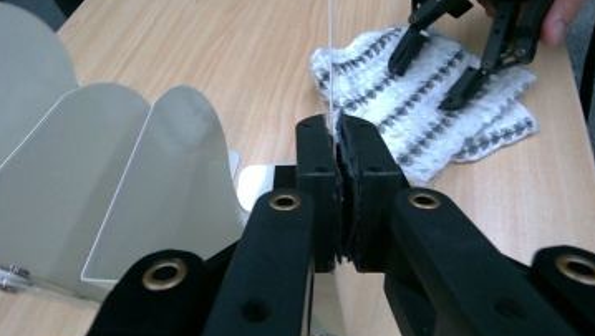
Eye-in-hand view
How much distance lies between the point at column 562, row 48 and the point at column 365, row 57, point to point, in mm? Roughly 177 millimeters.
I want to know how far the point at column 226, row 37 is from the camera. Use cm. Roughly 41.3 centimeters from the viewpoint.
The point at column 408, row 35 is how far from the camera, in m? Estimated at 0.303 meters.
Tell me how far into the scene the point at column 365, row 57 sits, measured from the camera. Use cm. Roughly 32.9 centimeters from the viewpoint.
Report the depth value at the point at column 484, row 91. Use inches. It's roughly 11.3 inches from the lens.
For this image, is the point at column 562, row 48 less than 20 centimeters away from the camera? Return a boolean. false
